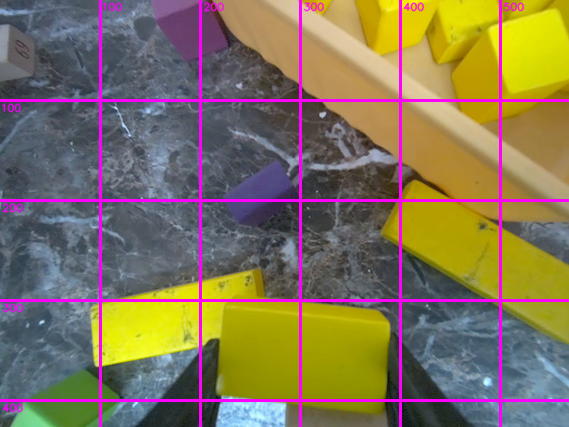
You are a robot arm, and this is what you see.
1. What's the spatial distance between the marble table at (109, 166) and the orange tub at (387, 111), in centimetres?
16 cm.
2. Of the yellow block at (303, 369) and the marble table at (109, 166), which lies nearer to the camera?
The yellow block.
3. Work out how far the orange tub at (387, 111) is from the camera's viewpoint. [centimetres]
9 cm.
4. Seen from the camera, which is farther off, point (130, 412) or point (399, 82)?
Point (130, 412).
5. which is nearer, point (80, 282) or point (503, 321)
Point (503, 321).
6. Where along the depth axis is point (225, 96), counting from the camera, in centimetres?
15 cm.
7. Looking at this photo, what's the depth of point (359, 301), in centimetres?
13 cm.
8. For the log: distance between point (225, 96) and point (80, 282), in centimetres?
14 cm.
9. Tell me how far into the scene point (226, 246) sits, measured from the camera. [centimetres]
14 cm.
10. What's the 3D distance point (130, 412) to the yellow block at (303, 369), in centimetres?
12 cm.
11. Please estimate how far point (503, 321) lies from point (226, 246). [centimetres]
15 cm.
